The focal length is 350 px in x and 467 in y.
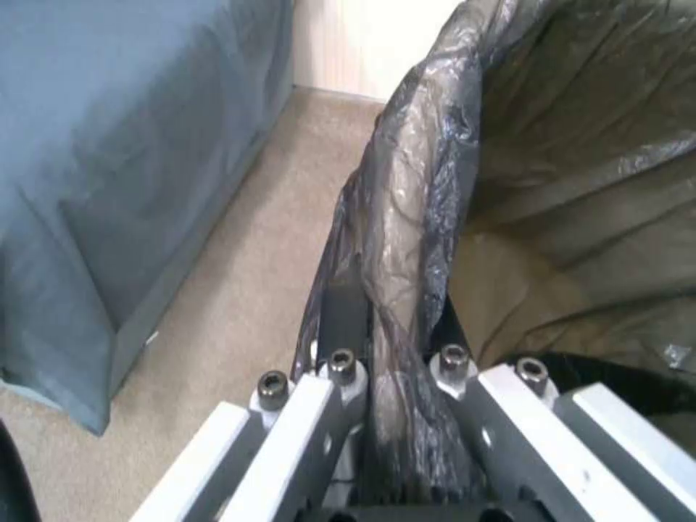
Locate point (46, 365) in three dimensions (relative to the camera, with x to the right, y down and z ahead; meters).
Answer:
(-0.307, 0.075, 0.367)

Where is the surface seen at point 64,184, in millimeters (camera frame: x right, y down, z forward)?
(-290, -65, 367)

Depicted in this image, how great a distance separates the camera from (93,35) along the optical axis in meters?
0.491

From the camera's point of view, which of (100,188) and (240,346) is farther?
(240,346)

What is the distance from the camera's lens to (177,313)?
0.636 m

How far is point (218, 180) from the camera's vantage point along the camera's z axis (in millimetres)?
613

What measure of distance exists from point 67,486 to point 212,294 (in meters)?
0.285

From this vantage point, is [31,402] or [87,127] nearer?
[87,127]

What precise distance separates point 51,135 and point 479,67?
433 mm

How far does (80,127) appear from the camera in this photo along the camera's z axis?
15.35 inches

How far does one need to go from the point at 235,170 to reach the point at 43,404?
41.1 cm

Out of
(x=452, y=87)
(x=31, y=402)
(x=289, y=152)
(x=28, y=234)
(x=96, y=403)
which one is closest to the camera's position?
(x=452, y=87)

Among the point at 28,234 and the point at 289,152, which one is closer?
the point at 28,234

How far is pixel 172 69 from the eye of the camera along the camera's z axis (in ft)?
1.603

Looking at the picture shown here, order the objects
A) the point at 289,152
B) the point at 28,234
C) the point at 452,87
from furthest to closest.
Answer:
the point at 289,152, the point at 28,234, the point at 452,87

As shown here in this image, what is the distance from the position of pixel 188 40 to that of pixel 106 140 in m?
0.182

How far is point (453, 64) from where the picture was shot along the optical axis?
134 millimetres

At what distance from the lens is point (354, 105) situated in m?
0.979

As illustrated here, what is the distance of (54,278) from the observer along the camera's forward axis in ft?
1.178

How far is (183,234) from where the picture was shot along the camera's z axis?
0.549 meters

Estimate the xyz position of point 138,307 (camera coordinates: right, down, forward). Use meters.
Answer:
(-0.280, 0.040, 0.482)

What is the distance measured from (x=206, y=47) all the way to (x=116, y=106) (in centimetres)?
17.4

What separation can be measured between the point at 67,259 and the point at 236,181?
1.205 ft
